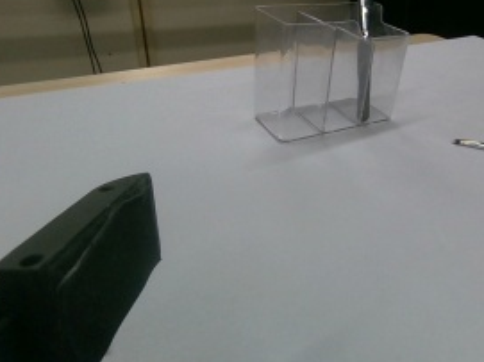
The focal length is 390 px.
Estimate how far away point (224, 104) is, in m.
0.388
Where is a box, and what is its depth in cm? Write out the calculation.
Pixel: (325, 82)
Edges: (256, 71), (407, 37)
Apparent size = sqrt((407 - 256)^2 + (71 - 37)^2) = 155 px
True size: about 13.5 cm
Distance = focal length * true size / apparent size = 390 * 13.5 / 155 = 34.0 cm
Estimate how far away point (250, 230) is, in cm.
24.2
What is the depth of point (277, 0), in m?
1.650
